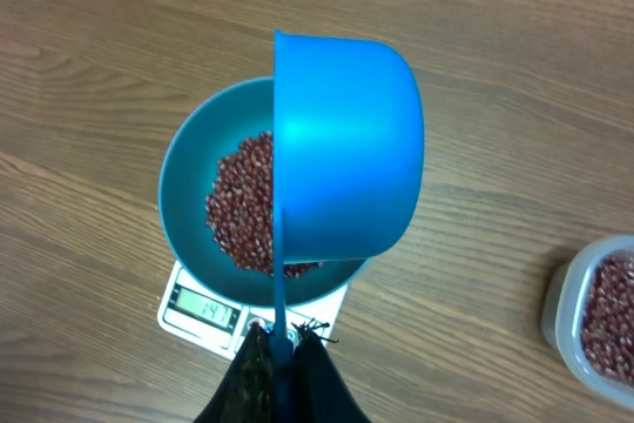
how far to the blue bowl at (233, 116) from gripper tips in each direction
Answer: Left: 5 cm, up: 1 cm, forward: 24 cm
